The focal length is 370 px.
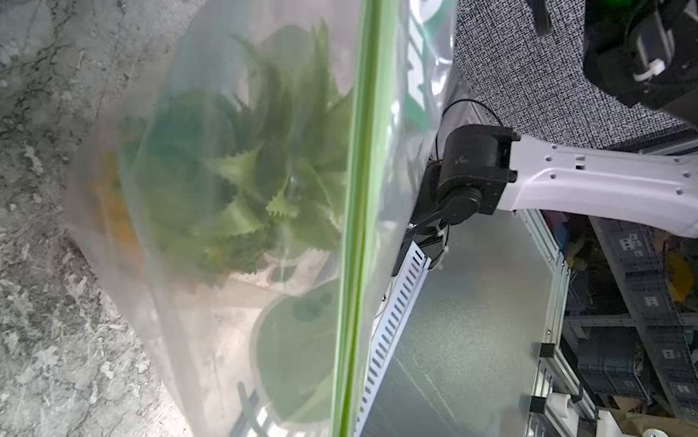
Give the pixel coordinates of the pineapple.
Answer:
[246,185]

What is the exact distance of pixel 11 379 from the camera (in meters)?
0.21

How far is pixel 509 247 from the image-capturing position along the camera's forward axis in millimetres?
729

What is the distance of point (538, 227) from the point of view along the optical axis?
0.84 meters

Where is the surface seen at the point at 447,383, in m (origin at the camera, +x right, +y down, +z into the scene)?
(0.141, 0.224, 0.518)

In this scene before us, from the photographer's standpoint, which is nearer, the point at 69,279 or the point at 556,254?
the point at 69,279

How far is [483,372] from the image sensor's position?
1.935 feet

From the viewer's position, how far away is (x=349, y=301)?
68 millimetres

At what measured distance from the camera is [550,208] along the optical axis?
15.92 inches

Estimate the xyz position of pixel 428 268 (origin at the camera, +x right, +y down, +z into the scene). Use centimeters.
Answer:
(11.3, 7.1, 53.4)

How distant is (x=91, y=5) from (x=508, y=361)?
721mm

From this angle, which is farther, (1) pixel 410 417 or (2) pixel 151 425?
(1) pixel 410 417

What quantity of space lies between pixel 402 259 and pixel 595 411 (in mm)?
700

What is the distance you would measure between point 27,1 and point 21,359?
0.23 metres

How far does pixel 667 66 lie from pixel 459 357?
0.42m

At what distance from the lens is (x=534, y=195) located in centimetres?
39.5

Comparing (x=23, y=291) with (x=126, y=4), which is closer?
(x=23, y=291)

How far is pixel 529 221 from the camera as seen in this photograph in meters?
0.81

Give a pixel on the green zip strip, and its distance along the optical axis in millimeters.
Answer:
[354, 214], 65 millimeters
